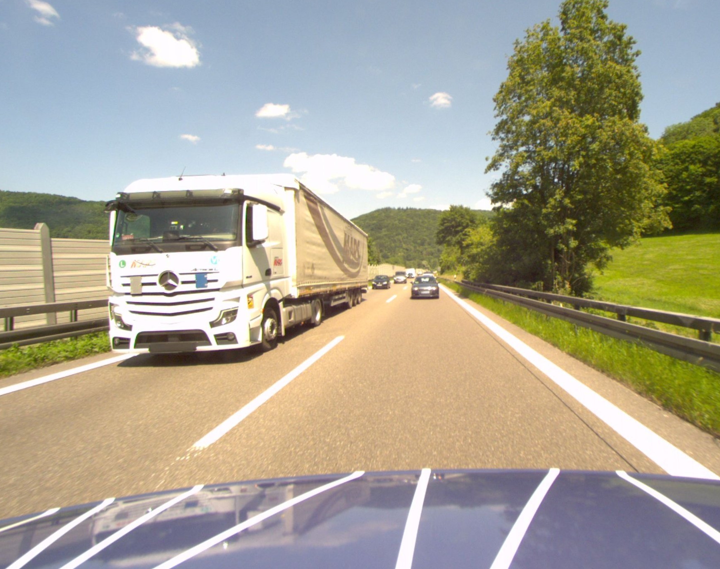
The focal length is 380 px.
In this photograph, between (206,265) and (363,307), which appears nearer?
(206,265)

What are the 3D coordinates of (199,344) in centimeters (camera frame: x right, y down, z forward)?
(-273, 105, 735)

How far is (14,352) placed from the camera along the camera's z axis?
26.8ft

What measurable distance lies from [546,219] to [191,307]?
14528 mm

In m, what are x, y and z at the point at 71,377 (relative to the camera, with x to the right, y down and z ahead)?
(-4.93, 1.63, 7.73)

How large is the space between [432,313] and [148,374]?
10.1 metres

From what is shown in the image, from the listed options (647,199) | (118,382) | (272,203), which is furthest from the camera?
(647,199)

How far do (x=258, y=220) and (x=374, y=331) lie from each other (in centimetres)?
503

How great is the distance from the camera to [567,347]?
22.0 feet

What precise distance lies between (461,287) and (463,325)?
20.7 metres

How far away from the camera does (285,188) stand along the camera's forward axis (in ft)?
32.1

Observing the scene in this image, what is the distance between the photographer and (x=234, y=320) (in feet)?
24.3

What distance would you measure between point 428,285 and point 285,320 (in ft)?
50.9

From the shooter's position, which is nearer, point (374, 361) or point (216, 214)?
point (374, 361)

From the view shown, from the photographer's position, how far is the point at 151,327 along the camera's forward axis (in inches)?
290

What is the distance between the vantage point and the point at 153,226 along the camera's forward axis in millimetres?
8862

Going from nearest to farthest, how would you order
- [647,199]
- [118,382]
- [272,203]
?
[118,382], [272,203], [647,199]

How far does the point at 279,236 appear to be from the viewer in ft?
29.7

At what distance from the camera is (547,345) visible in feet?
25.0

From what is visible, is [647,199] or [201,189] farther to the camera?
[647,199]

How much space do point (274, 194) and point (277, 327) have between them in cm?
305

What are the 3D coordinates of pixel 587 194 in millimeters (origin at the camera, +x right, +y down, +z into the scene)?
(11898, -4710, 17982)

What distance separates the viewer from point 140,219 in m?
8.44
